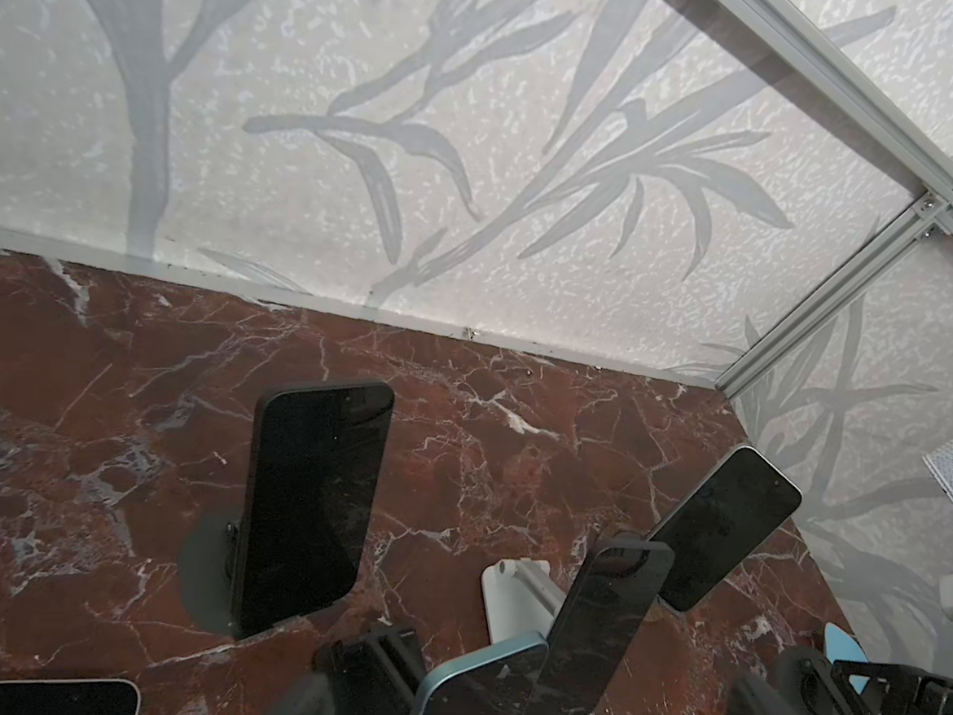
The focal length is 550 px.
Would you say my fingertips are to the left of the phone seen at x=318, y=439? Return a boolean.
false
Can you tell me which way the gripper should slide sideways to line up with the grey round-based stand seen at x=204, y=561?
left
Tell me whether the grey round-based stand seen at x=204, y=561 needs to go down or up in the image to reach the phone.
up
